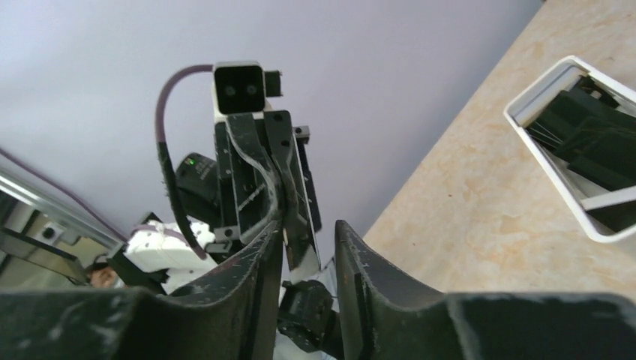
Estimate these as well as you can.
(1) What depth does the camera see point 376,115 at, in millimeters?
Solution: It's 739 mm away.
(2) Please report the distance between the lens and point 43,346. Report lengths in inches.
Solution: It's about 1.2 in away.
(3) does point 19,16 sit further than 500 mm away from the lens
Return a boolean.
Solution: true
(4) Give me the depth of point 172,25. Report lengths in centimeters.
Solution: That's 64.3 cm.
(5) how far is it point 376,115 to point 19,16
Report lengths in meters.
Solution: It comes to 0.725 m.
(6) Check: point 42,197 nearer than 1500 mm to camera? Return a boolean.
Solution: true
